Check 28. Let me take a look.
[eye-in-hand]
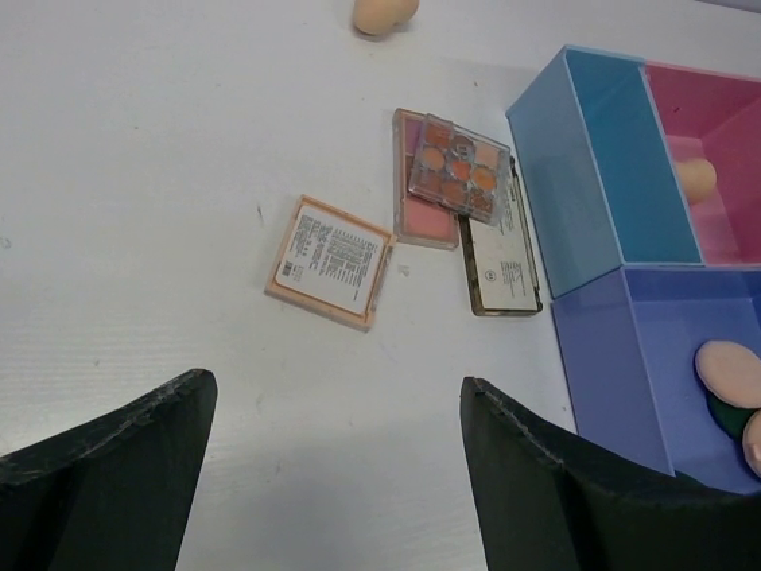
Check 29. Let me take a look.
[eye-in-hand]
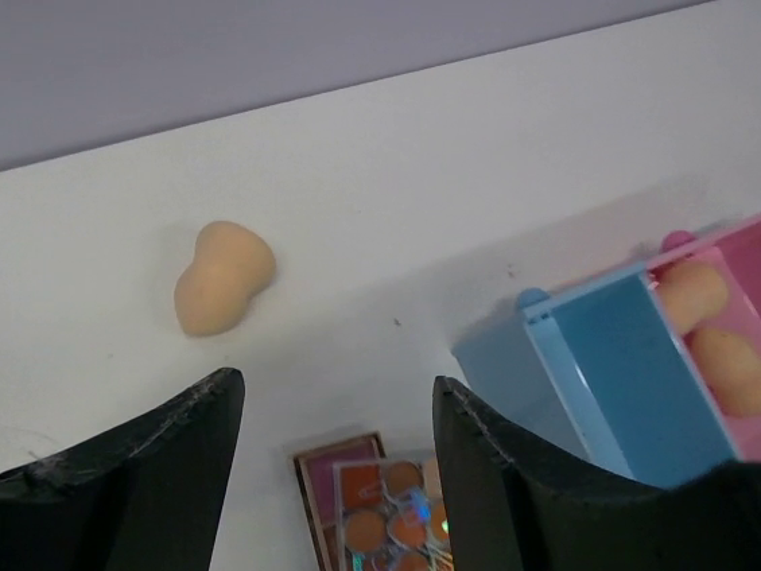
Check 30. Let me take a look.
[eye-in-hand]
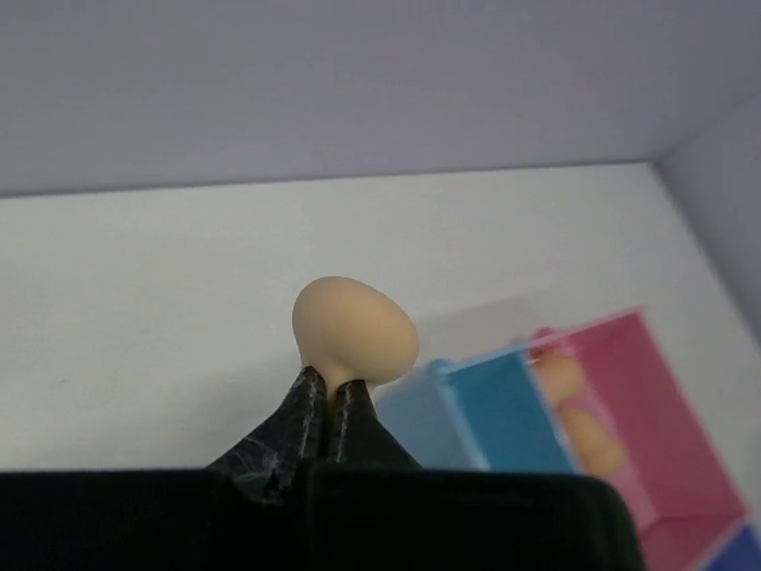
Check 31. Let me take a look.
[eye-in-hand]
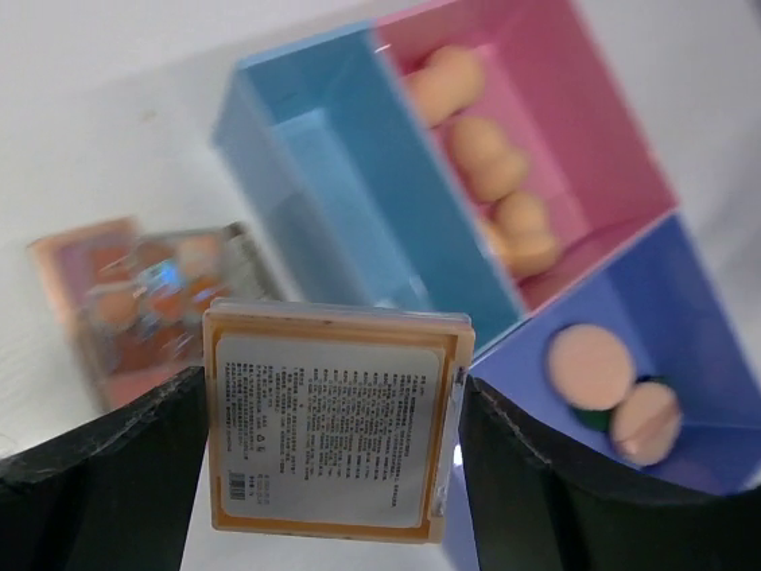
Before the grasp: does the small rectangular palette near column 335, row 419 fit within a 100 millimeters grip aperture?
yes

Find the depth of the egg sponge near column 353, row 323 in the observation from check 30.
134 millimeters

